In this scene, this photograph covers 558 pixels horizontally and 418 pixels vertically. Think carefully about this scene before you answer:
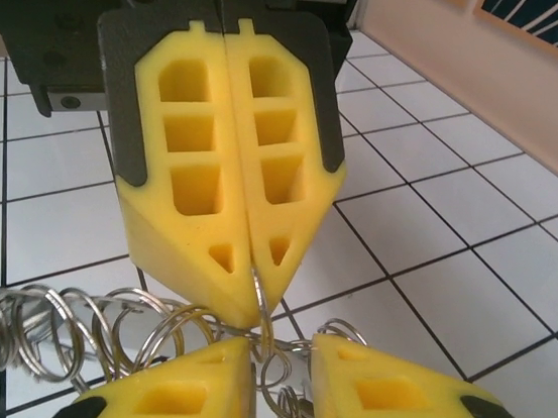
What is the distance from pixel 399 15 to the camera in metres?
0.73

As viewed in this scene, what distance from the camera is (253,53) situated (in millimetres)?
90

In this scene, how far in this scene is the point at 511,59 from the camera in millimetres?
558

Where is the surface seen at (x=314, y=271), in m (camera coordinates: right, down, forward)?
(0.031, 0.054, 0.351)

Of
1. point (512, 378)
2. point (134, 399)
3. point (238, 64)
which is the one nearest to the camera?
point (134, 399)

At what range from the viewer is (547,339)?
1.077ft

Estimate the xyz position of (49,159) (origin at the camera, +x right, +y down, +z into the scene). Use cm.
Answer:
(-24.1, -5.3, 41.4)

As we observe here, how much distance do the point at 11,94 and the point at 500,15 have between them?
663mm

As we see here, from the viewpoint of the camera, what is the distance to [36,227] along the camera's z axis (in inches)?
13.67

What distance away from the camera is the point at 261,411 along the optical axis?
0.26 m

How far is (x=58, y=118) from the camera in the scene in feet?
1.52

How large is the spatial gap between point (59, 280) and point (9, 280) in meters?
0.04

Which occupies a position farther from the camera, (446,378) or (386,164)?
(386,164)

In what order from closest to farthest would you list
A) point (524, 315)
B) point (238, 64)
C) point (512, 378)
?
point (238, 64) → point (512, 378) → point (524, 315)

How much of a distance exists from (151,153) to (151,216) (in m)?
0.01

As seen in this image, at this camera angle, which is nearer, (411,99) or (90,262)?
(90,262)

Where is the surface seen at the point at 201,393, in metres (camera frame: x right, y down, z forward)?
(-0.014, 0.032, 0.069)

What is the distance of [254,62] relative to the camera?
9.1 centimetres

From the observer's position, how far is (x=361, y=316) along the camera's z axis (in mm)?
324

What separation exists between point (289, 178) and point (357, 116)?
47.9 centimetres

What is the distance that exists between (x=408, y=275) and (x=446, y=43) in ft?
1.52

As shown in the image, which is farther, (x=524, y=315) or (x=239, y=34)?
(x=524, y=315)

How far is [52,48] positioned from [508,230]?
438mm
